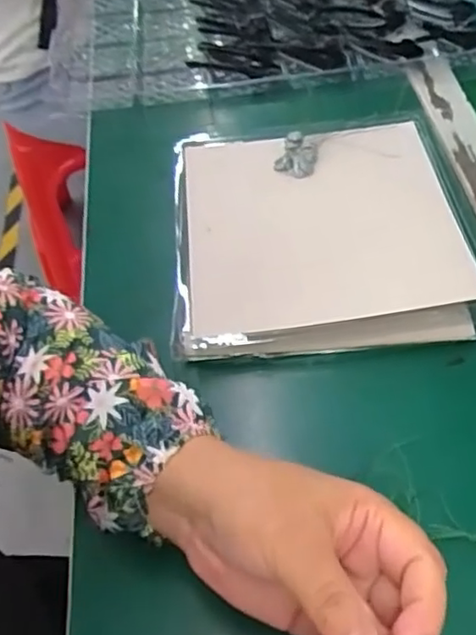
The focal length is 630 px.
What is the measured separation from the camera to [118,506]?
0.29m

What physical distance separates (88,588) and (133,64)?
49.4cm

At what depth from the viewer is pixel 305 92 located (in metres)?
0.58

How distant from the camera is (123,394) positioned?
0.31 metres

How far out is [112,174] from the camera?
55.5cm

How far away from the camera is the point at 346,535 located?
0.25 m

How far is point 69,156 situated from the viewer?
123.5 cm

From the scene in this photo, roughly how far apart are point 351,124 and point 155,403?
1.067 feet

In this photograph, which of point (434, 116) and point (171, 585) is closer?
point (171, 585)

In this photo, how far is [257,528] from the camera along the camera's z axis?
0.25 m

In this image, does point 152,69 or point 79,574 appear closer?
point 79,574

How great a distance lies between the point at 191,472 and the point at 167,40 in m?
0.53

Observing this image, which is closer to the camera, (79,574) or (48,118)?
(79,574)

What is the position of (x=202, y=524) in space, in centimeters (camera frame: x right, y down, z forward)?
(-1.5, 8.8, 27.0)

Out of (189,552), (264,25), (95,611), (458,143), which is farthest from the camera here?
(264,25)

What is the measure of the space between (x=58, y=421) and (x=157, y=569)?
0.10 metres

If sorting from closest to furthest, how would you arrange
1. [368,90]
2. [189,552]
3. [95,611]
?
[189,552]
[95,611]
[368,90]

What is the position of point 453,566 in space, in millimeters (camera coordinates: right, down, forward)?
(112, 130, 328)

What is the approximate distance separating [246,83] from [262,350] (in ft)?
1.00

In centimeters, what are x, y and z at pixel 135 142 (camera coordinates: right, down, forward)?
(-9.3, -16.0, 57.4)

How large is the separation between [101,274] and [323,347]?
7.99 inches

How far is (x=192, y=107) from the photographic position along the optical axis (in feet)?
1.94

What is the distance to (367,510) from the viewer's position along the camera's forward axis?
0.26m
